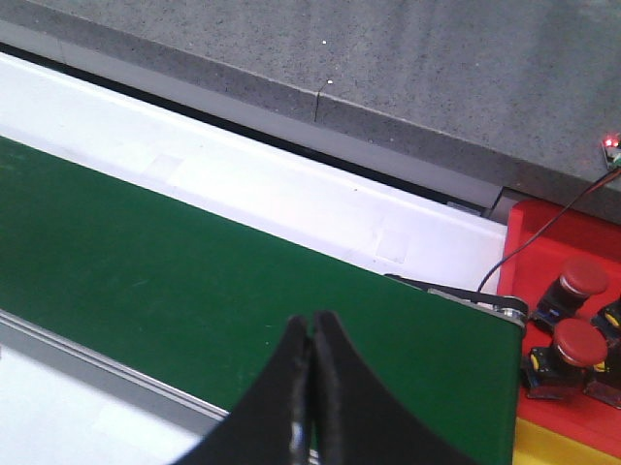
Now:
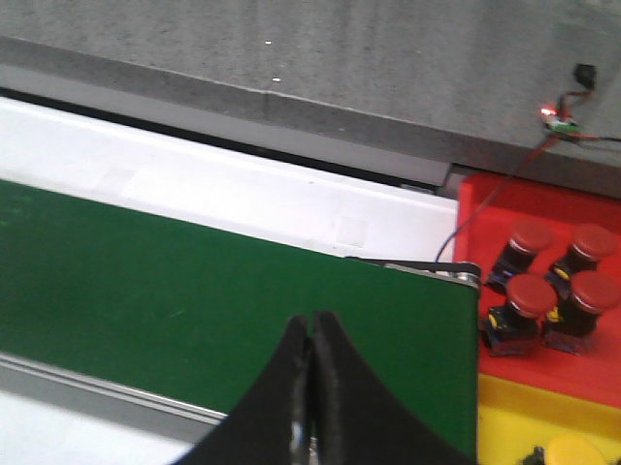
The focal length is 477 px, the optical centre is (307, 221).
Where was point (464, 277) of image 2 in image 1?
[509, 313]
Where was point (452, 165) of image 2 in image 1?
[504, 188]
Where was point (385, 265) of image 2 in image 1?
[428, 290]
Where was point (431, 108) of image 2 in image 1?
[489, 128]
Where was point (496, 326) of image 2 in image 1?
[537, 369]
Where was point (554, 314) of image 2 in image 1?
[601, 365]
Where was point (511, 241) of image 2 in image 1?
[562, 279]
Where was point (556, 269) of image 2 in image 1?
[606, 315]
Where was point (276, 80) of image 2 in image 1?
[329, 83]
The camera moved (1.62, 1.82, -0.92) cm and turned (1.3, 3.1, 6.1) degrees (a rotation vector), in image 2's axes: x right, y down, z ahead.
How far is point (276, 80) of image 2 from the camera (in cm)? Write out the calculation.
Same point in image 1: (329, 83)
Lens distortion: small
Corrected for the turn = (329, 83) rotated by (-1.3, -3.1, -6.1) degrees = (289, 94)
Disparity in y = 94 - 80 = 14 px
Pixels from centre = 94 - 221 = -127 px
Depth = (focal length × move down - pixels from centre × move ahead) / disparity = (477 × 1.82 - (-127) × (-0.92)) / 14 = (868.14 - 116.84) / 14 = 751.3 / 14 = 53.7 cm
